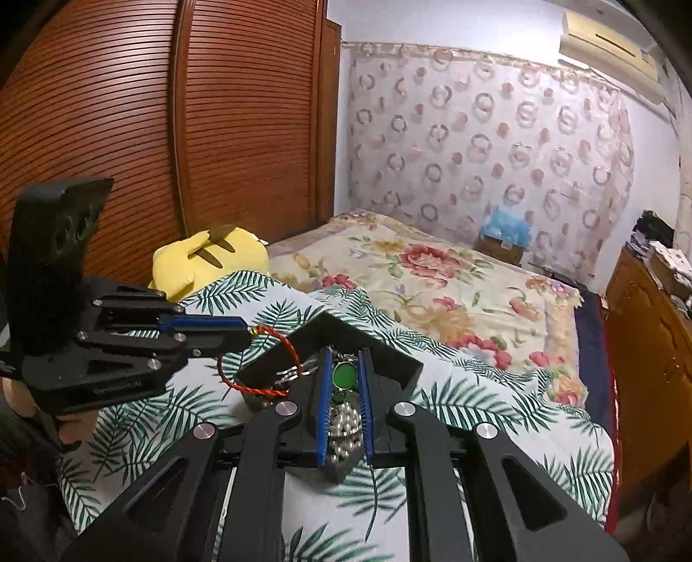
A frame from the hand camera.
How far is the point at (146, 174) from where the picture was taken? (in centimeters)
62.7 centimeters
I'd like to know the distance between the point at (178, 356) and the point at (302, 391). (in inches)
3.1 inches
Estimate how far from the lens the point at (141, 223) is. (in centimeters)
67.7 centimeters
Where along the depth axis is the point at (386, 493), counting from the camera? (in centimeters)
18.2 centimeters
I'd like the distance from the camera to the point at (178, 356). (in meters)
0.121 meters
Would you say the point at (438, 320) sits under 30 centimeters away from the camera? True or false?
false
